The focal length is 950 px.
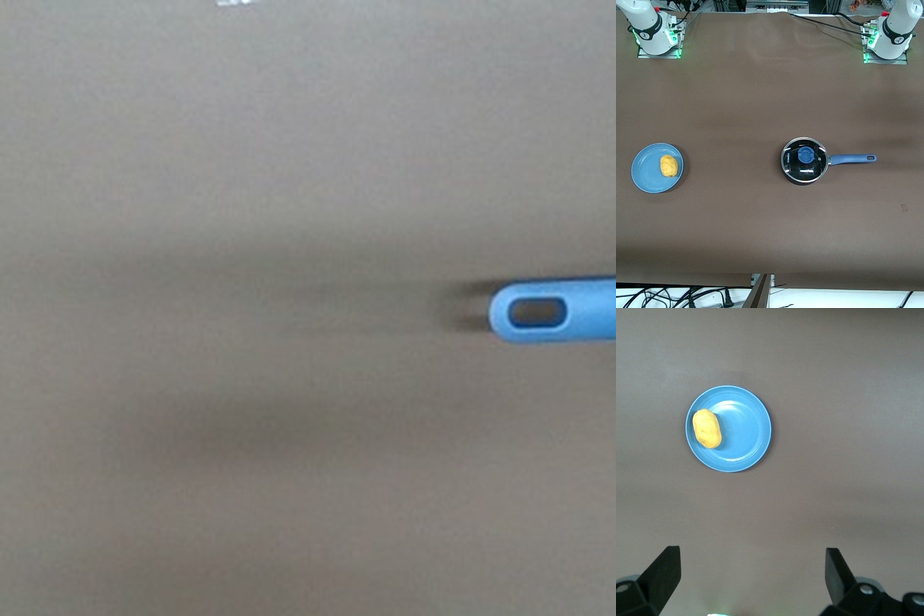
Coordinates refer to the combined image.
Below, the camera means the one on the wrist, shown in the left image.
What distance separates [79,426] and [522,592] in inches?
11.54

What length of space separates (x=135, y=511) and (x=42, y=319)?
0.133 metres

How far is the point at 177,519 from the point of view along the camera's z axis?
0.583 m

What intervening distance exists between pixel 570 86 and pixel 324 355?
20.4 cm

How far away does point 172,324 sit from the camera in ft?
1.815

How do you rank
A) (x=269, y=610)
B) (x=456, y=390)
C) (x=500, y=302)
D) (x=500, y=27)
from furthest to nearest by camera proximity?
1. (x=269, y=610)
2. (x=456, y=390)
3. (x=500, y=27)
4. (x=500, y=302)

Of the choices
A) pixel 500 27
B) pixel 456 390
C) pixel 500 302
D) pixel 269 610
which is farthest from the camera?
pixel 269 610

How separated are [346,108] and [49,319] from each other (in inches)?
8.23

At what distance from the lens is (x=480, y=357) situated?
55.6 cm

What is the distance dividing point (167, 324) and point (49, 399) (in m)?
0.087

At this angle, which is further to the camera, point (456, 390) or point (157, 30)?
point (456, 390)

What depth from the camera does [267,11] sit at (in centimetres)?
51.0

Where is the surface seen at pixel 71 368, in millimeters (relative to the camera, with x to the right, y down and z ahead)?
(-140, 36, 561)

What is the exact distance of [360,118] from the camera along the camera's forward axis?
20.60 inches

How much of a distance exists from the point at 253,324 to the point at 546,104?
20.5 cm

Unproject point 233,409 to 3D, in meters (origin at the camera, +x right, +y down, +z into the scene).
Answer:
(-0.045, 0.061, 0.566)

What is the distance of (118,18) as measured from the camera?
51.2 centimetres

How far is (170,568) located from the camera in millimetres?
592

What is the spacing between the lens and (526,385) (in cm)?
55.9

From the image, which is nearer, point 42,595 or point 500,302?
point 500,302

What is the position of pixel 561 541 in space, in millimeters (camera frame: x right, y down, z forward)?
(156, 144, 582)

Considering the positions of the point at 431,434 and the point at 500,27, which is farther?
the point at 431,434

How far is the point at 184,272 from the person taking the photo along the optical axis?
1.790 ft
